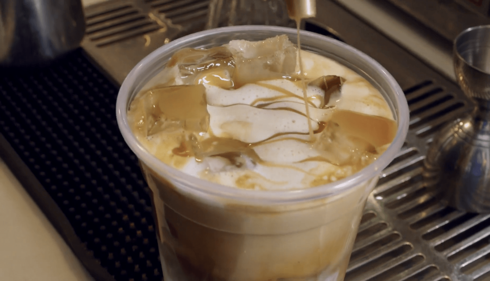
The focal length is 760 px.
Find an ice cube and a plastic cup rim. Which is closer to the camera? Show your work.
Ice cube: at (262, 59), depth ~ 28.3 cm
Plastic cup rim: at (261, 194), depth ~ 22.8 cm
Depths: 22.8 < 28.3
Closer to the camera: plastic cup rim
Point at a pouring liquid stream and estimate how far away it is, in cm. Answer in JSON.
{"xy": [303, 80], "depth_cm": 26.1}
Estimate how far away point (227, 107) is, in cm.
26.9
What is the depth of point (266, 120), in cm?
26.2
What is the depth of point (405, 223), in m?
0.344
